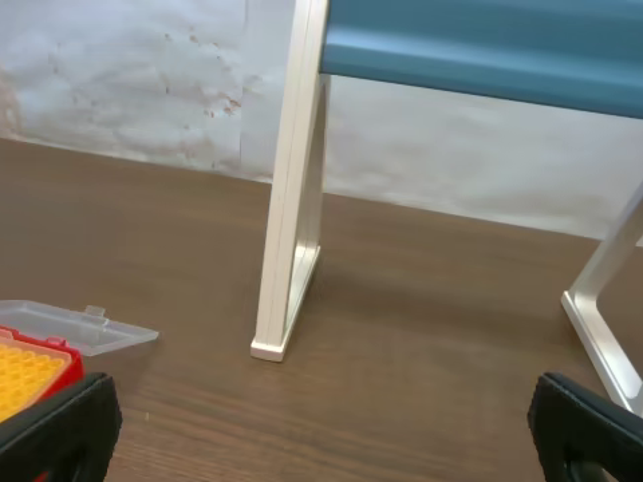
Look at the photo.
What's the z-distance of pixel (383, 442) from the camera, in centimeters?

28.9

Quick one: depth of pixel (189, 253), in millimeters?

462

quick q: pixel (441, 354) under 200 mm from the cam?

No

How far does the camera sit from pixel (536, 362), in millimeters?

373

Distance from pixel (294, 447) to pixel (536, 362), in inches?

8.9

